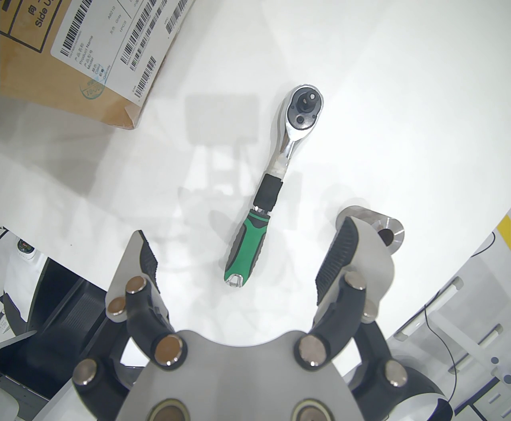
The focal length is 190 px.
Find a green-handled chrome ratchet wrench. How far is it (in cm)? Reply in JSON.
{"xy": [300, 114], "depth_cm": 16.2}
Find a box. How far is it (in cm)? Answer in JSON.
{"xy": [91, 59], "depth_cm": 9.8}
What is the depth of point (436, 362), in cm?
108.5
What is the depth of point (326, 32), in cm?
16.3
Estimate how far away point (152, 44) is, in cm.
13.8
